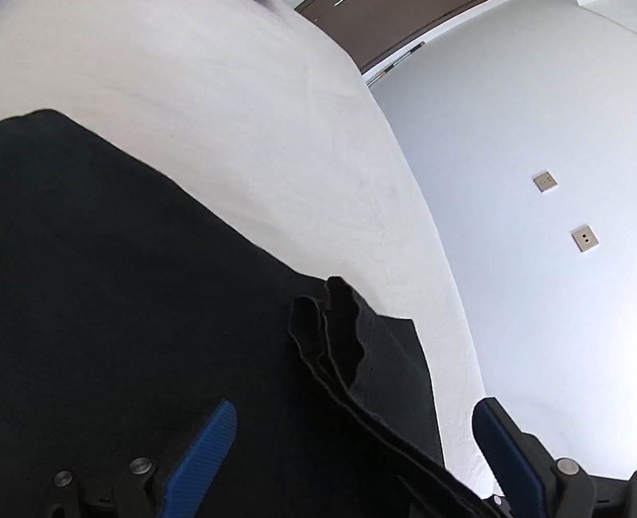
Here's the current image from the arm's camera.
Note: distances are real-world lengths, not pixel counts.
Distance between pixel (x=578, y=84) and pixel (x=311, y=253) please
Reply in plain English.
roughly 2.161 m

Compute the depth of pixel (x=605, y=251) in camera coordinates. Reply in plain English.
0.965 m, roughly.

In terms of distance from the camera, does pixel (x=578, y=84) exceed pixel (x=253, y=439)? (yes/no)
Yes.

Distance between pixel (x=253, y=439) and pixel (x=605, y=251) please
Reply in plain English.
I'd say 1.528 m.

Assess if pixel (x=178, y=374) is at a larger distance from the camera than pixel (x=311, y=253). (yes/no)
No.

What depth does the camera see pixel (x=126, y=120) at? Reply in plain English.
Around 0.173 m.

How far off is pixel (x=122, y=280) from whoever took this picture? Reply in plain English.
0.121 m from the camera.

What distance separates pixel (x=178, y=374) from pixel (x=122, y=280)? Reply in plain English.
Roughly 0.048 m.

